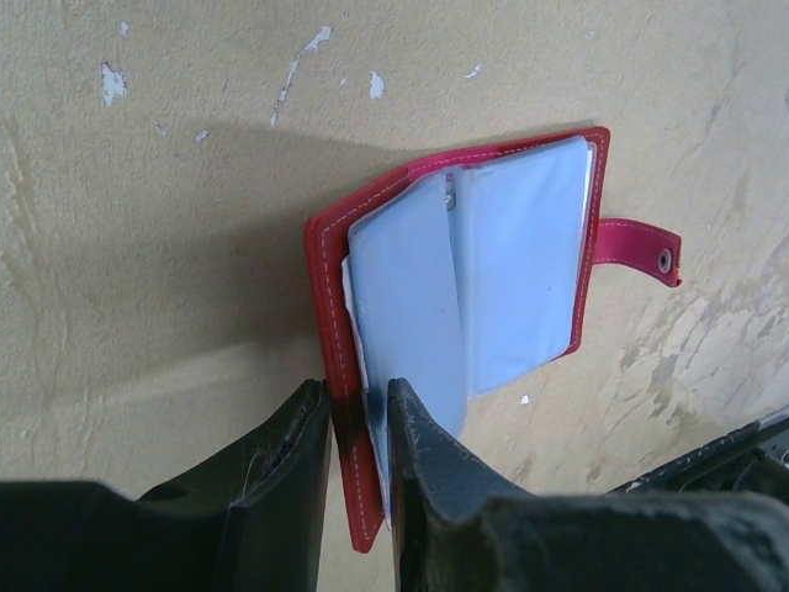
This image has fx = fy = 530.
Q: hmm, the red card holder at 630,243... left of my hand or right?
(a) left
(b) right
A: (b)
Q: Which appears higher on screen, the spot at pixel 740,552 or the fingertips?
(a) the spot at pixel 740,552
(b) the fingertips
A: (b)
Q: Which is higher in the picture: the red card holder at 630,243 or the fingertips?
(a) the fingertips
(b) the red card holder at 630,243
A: (b)
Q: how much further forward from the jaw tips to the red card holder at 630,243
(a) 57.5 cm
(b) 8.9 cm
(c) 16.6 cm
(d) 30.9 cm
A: (b)
